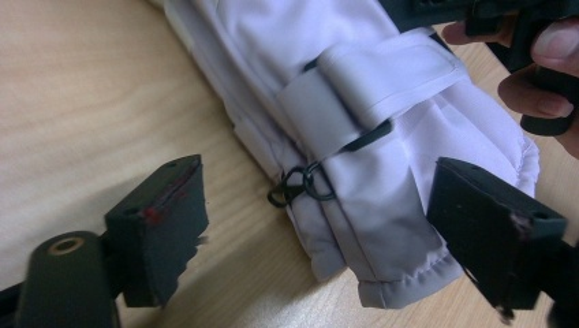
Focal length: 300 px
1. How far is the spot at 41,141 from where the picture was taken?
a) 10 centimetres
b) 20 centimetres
a) 10 centimetres
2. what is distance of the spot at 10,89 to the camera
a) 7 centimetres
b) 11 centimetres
b) 11 centimetres
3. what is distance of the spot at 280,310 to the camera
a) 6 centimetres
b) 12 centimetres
b) 12 centimetres
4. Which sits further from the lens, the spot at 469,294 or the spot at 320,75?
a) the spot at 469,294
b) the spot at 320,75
a) the spot at 469,294
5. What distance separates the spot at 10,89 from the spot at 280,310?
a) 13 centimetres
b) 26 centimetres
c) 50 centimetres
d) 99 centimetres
a) 13 centimetres
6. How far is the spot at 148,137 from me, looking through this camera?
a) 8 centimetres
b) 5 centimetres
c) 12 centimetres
c) 12 centimetres
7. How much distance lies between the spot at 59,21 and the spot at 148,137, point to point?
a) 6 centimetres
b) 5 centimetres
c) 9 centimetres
a) 6 centimetres
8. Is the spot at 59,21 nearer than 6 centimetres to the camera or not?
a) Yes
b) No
b) No
